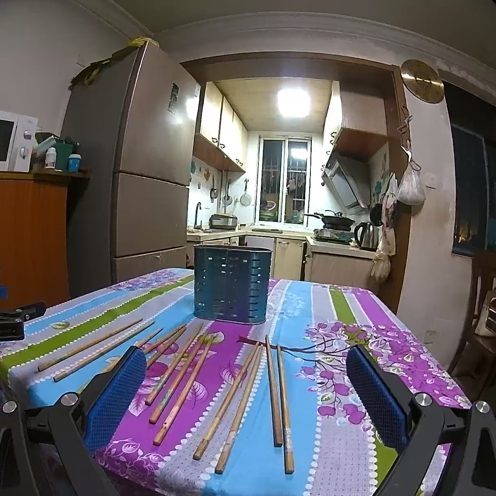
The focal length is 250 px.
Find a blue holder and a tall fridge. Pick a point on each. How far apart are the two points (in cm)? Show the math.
Blue holder: pixel (230, 277), depth ~ 46.2 cm
Tall fridge: pixel (132, 120), depth ~ 81.8 cm
Gap in the image plane ~ 78.6 cm
Depth gap = 81.8 - 46.2 = 35.6 cm
Total distance = sqrt(gap in the image plane**2 + depth gap**2) = sqrt(78.6**2 + 35.6**2) = 86.3 cm
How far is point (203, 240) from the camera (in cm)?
190.0
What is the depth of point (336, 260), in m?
1.625
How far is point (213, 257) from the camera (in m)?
0.462
